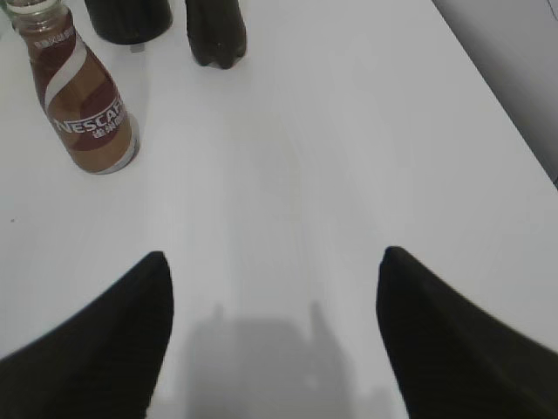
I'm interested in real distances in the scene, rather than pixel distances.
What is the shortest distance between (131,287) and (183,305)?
208 millimetres

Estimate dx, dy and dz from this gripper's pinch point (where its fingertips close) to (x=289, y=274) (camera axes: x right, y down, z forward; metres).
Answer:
(0.007, 0.032, 0.183)

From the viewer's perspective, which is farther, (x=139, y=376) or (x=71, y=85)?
(x=71, y=85)

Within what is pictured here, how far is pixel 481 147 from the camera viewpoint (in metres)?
0.37

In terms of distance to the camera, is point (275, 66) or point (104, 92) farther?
point (275, 66)

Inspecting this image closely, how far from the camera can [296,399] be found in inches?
10.10

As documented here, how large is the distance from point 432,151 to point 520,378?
0.33 metres

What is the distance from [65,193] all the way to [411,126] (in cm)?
30.2

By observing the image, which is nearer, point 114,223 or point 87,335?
point 87,335

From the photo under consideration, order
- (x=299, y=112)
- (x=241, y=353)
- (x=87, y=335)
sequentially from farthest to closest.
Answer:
(x=299, y=112), (x=241, y=353), (x=87, y=335)

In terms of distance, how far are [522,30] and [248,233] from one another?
377mm

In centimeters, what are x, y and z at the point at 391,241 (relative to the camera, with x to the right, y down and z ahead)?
(8.2, 3.5, 31.7)

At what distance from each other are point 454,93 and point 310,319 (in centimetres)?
26.2

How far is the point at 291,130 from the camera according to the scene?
38.9 cm

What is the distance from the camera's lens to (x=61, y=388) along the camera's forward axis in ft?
0.21

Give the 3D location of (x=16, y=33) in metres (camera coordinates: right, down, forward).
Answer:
(-0.305, -0.184, 0.496)

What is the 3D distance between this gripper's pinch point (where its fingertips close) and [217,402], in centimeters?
17.3

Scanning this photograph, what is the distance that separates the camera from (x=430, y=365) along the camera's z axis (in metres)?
0.09

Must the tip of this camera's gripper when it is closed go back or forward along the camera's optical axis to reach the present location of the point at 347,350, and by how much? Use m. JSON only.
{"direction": "forward", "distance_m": 0.151}

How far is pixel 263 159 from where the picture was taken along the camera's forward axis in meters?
0.37

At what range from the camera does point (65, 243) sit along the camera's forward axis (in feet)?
1.07

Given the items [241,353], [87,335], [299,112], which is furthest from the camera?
[299,112]

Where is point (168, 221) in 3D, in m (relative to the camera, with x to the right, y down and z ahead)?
(-0.088, 0.022, 0.335)

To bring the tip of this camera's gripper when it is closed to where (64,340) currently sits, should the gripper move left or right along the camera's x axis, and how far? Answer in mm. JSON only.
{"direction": "left", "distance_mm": 38}

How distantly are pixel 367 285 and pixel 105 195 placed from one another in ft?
0.72

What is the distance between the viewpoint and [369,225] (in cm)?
32.6

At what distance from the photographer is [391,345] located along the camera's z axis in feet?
0.36
